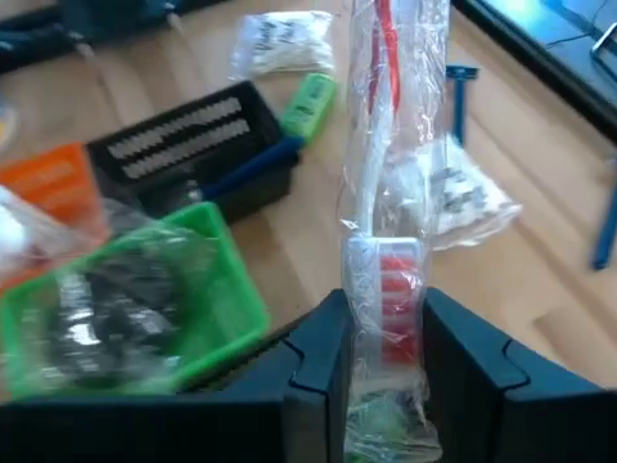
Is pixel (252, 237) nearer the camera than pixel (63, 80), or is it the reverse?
pixel (252, 237)

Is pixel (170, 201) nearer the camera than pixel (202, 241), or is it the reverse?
pixel (202, 241)

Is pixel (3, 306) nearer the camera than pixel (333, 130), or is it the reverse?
pixel (3, 306)

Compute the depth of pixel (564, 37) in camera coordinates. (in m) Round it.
1.66 m

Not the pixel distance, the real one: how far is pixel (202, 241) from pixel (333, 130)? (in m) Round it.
0.17 m

